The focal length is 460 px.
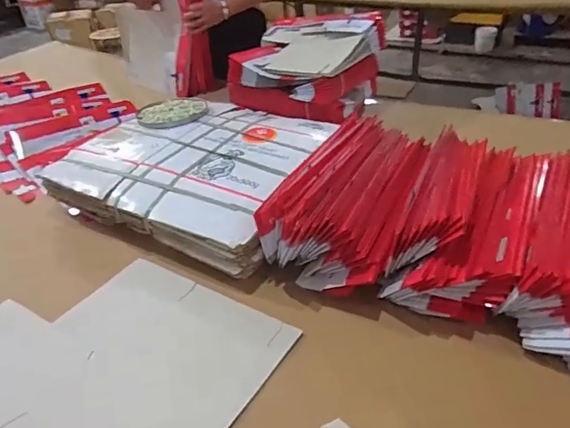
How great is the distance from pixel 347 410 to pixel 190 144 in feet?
2.037

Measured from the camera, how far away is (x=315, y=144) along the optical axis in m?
0.934

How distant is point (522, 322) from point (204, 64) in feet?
4.161

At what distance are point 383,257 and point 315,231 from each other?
0.109m

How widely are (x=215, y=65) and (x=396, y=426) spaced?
5.421ft

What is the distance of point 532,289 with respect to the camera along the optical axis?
60.8 cm

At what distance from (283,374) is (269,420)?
0.065 metres

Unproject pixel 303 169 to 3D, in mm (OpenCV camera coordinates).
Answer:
(33, -79, 814)

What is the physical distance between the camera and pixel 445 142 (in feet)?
2.883

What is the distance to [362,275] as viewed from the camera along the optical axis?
69.2 centimetres

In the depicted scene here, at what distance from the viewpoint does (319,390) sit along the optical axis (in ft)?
1.944

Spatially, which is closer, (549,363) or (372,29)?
(549,363)

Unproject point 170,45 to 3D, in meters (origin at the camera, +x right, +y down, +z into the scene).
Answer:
(-0.387, -0.572, 1.565)

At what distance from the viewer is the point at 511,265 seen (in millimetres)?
628

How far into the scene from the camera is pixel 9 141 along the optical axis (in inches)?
47.02

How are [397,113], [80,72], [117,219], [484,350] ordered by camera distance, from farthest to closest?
[80,72]
[397,113]
[117,219]
[484,350]

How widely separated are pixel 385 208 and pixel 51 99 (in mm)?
1118

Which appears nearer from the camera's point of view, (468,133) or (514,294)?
(514,294)

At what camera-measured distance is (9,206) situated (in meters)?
1.034

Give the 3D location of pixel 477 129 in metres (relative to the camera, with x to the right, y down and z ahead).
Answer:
(0.477, -0.210, 1.142)

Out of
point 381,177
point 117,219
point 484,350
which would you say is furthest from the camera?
point 117,219

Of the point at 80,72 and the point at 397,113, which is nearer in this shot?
the point at 397,113

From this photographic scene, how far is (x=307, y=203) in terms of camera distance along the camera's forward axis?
70.4cm
